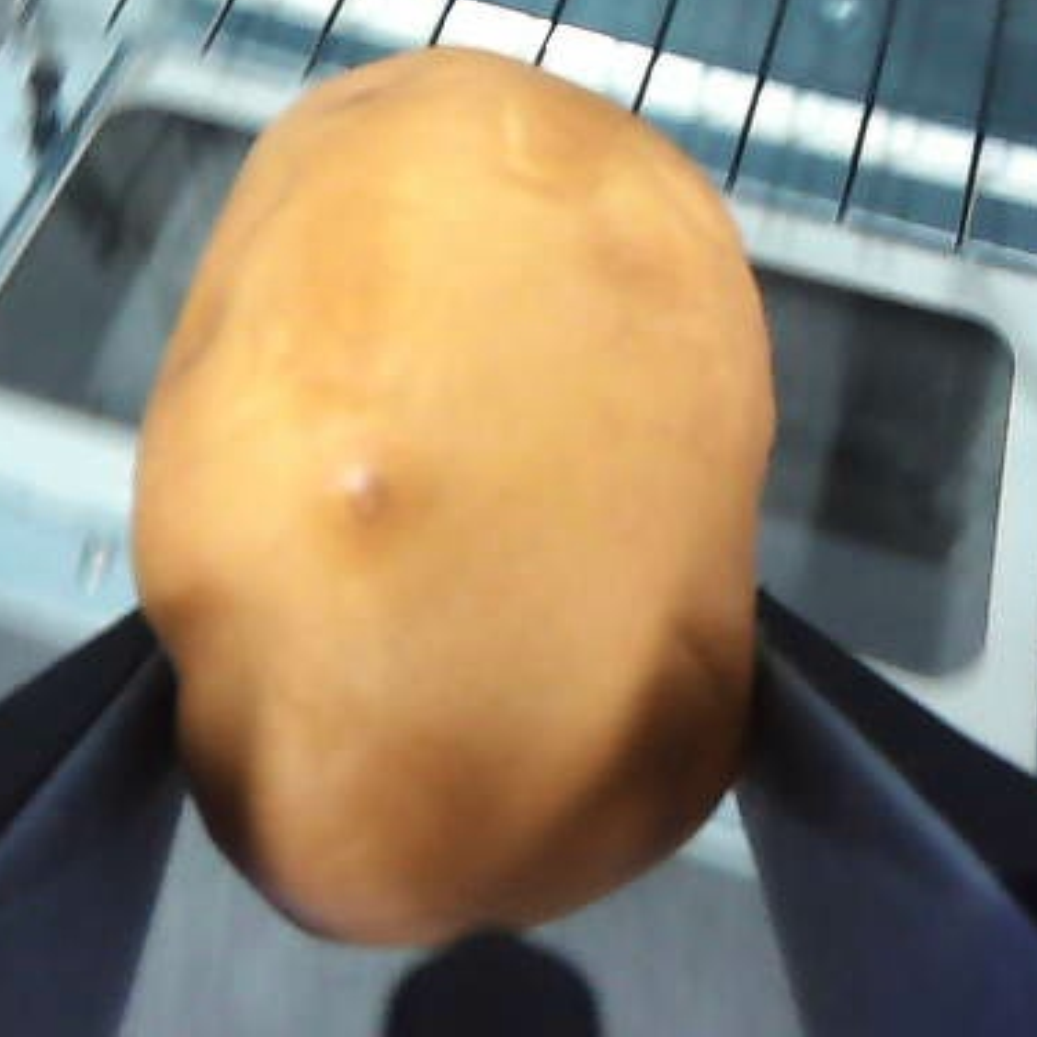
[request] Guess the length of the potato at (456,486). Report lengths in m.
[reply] Approximately 0.076 metres.
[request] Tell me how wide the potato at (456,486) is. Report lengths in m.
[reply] Approximately 0.053 metres.
